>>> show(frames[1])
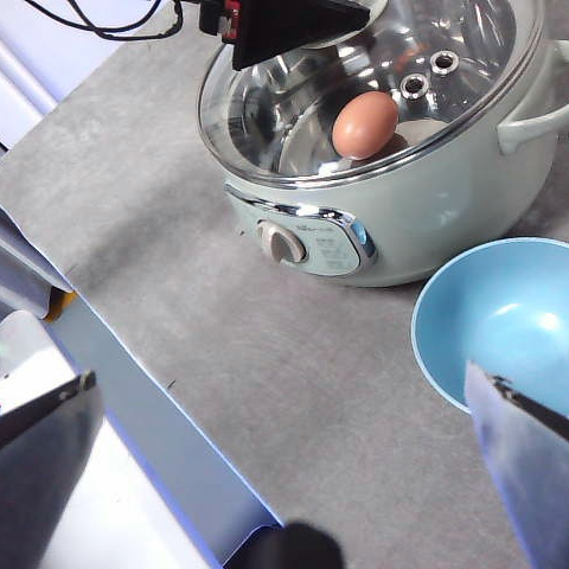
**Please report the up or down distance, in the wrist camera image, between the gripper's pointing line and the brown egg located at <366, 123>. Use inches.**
Shift 1.5 in up to line up.

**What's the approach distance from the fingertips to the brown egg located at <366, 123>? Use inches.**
About 11.8 in.

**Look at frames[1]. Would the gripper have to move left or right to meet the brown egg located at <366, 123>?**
Right, as far as I can tell.

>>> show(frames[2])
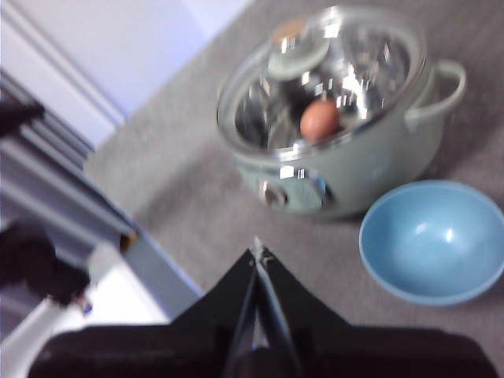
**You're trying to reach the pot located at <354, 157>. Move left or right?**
Right for the pot located at <354, 157>.

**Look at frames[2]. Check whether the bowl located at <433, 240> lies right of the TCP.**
Yep.

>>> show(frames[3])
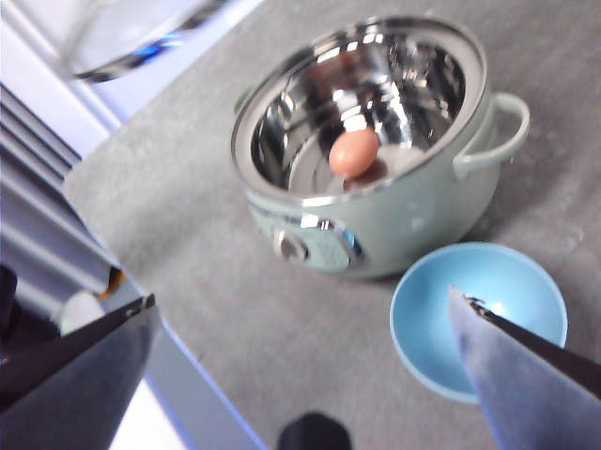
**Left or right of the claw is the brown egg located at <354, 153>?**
Right, judging by the image.

